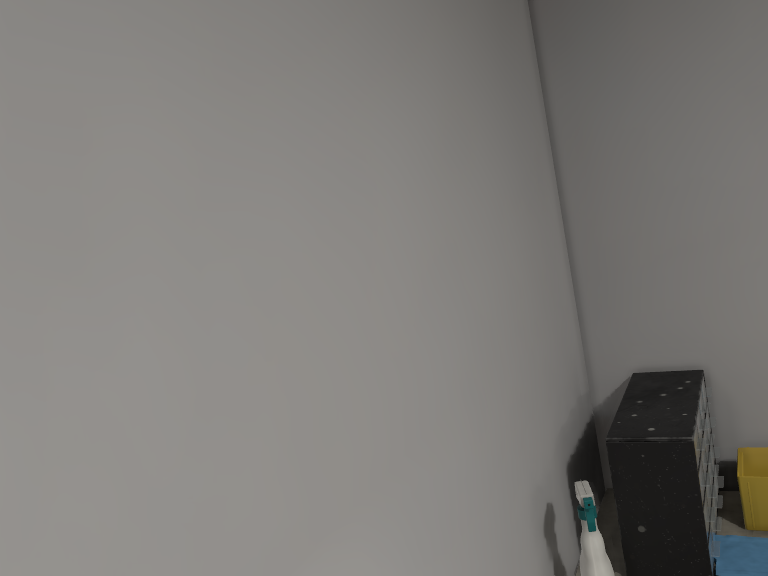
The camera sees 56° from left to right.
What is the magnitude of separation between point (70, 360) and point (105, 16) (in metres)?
0.262

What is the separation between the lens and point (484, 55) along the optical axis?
135.5 centimetres

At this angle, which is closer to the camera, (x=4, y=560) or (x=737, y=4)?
(x=4, y=560)

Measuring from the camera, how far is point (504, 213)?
136.2 cm

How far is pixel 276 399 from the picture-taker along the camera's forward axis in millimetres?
683

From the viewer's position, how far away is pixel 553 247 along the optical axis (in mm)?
1658

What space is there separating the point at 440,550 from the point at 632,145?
108.7 centimetres

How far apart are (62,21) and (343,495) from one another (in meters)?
0.518

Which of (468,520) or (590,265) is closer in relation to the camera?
(468,520)

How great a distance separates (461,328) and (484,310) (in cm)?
11.3

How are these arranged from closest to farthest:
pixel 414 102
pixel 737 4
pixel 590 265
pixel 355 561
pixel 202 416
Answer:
pixel 202 416
pixel 355 561
pixel 414 102
pixel 737 4
pixel 590 265

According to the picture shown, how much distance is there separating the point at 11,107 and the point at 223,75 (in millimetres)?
231

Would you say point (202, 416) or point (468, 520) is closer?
point (202, 416)

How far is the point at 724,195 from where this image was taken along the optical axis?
5.230ft

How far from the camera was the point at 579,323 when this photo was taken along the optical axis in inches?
70.85

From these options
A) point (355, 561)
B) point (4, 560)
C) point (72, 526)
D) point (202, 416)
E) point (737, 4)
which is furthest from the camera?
point (737, 4)

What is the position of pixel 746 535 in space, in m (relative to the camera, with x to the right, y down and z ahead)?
(0.763, 0.521, 1.517)

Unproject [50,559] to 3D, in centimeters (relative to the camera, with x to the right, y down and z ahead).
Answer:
(-21.2, 17.3, 45.9)

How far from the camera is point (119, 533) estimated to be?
508 millimetres

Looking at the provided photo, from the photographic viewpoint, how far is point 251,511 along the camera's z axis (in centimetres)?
63.5

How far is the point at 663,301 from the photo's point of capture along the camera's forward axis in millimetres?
1700

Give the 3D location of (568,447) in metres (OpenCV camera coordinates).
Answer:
(0.407, 0.352, 1.590)

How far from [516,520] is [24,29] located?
3.477 ft
